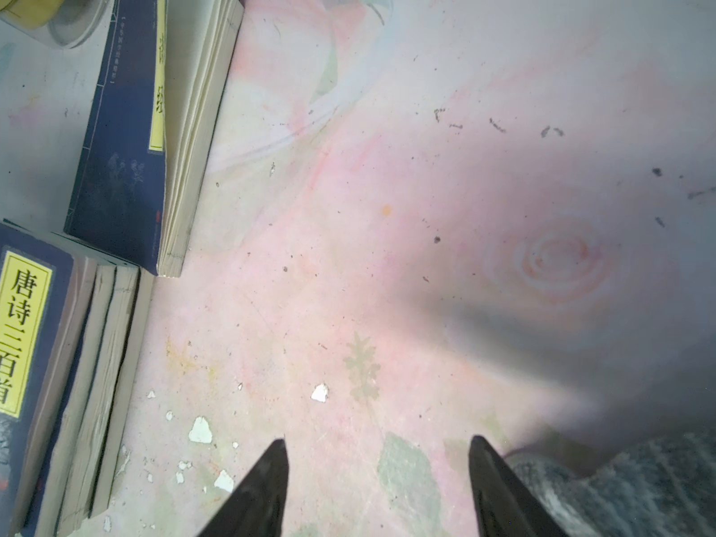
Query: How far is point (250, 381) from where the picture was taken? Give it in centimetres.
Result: The depth is 19.8 cm.
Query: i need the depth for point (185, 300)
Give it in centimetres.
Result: Around 22.5 cm.
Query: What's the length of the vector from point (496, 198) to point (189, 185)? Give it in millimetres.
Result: approx 202 mm
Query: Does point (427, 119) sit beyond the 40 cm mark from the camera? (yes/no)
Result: no
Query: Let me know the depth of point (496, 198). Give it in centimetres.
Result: I'd estimate 14.8 cm.
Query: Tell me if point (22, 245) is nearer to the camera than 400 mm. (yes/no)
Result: yes
